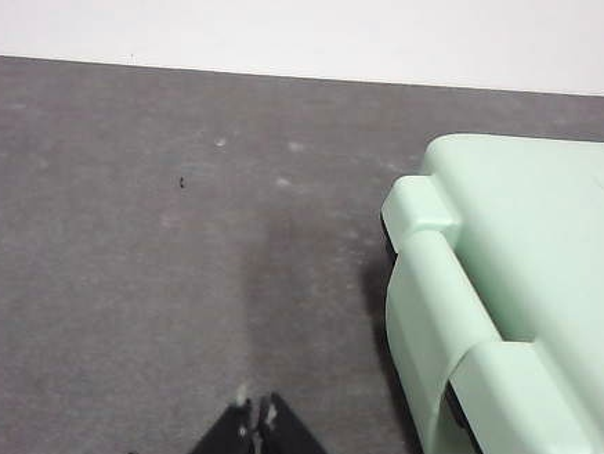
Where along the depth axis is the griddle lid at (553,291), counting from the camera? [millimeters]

228 mm

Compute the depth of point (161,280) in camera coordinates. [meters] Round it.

0.35 m

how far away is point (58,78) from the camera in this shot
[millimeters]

623 mm

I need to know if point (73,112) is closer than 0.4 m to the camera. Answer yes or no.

no

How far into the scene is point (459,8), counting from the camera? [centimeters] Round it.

68 cm

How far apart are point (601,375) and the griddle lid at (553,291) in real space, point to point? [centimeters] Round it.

4 cm

